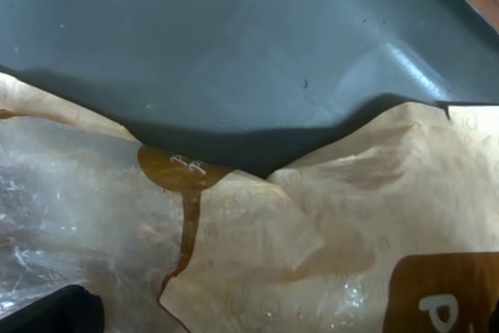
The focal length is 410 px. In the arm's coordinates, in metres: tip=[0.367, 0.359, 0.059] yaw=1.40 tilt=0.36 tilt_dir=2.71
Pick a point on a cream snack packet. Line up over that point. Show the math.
Cream snack packet: at (270, 312)
Going straight down, the gripper lands at: (288, 311)
Error right in the image ≈ -0.005 m
Error up in the image ≈ 0.001 m
Image right, in the arm's axes = (cos(yaw), sin(yaw)) = (cos(1.40), sin(1.40)) = (0.170, 0.985)
Image up, in the arm's axes = (-sin(yaw), cos(yaw)) = (-0.985, 0.170)
Move = error right * image right + error up * image up = -0.005 * (0.170, 0.985) + 0.001 * (-0.985, 0.170) = (-0.002, -0.005) m
New position = tip + move = (0.367, 0.359) + (-0.002, -0.005) = (0.365, 0.354) m
Distance to move = sqrt((-0.002)^2 + (-0.005)^2) = 0.005 m
Already lined up (within 0.02 m)? 0.005 < 0.02, so yes
